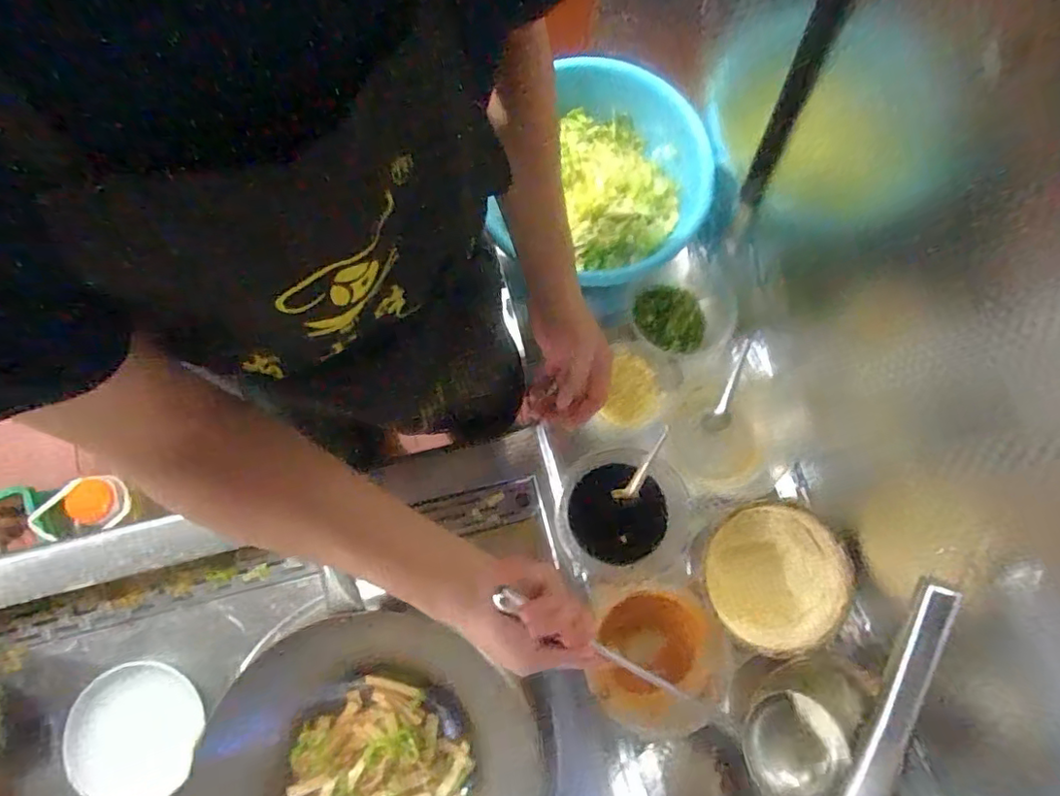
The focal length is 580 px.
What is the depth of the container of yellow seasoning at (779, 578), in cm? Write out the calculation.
Endpoints: (779, 502), (779, 656)
Real span ≈ 18.4 cm
Apparent span = 656 - 502 = 154 px
Distance = focal length × real span / apparent span = 580 × 18.4 / 154 = 69.3 cm
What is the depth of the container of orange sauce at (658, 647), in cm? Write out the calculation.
Endpoints: (654, 581), (654, 738)
Real span ≈ 20.1 cm
Apparent span = 738 - 581 = 157 px
Distance = focal length × real span / apparent span = 580 × 20.1 / 157 = 74.3 cm
